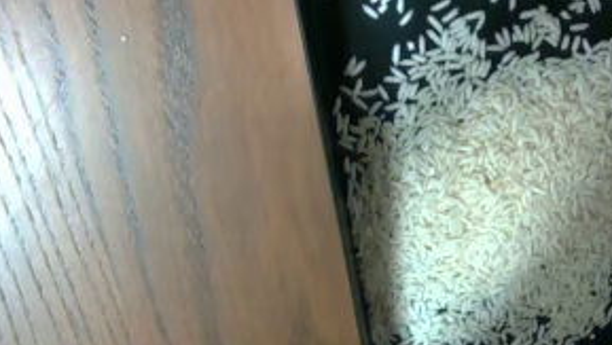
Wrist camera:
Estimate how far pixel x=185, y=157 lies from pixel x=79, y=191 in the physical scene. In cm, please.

~3.6 cm

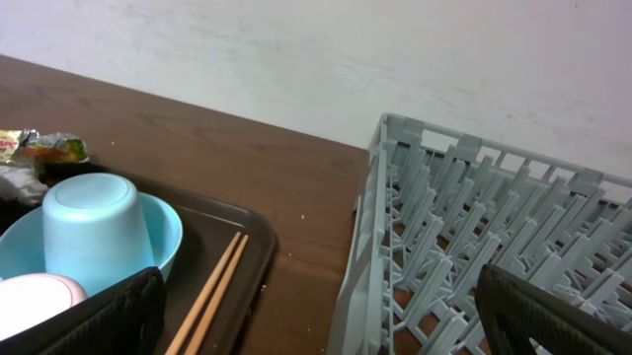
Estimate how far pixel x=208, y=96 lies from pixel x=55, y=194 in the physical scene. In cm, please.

~43.6 cm

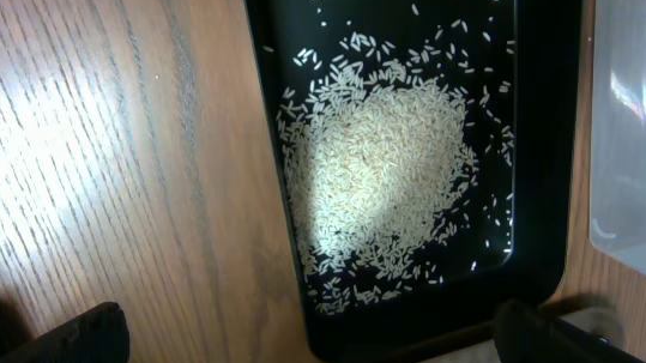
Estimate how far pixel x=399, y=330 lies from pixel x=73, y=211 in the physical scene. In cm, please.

~23.3 cm

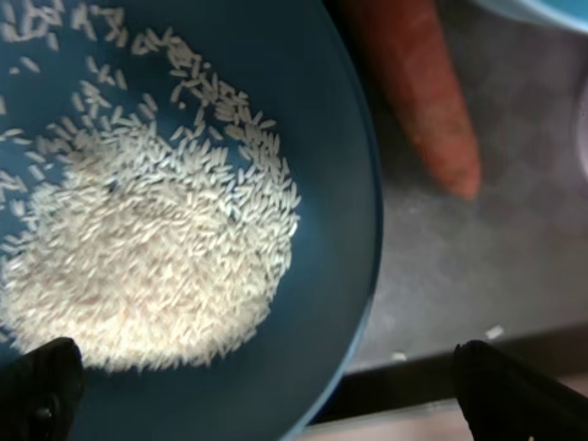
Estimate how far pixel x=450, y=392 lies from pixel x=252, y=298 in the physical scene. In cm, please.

~9.9 cm

